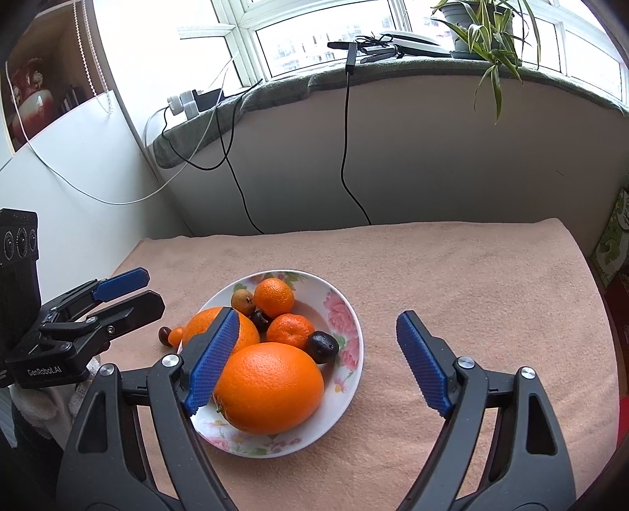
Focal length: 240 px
How far apart are the point at [191, 182] and the point at [411, 295] in real space, point to point? Round it.
Approx. 52 centimeters

What is the Euclidean distance between the point at [307, 172] and the point at [301, 57]? Round it.
Approx. 91 centimeters

What's the depth of the point at [307, 172] in this frame? Round it.
Approx. 41 centimeters

What's the distance from my viewpoint to the point at [493, 172]? Round it.
Approx. 32 centimeters

Which one is less deep in the scene, the point at [410, 373] or the point at [301, 57]?
The point at [410, 373]

what depth is the point at [411, 295] at
Round it.
Approx. 21 centimeters

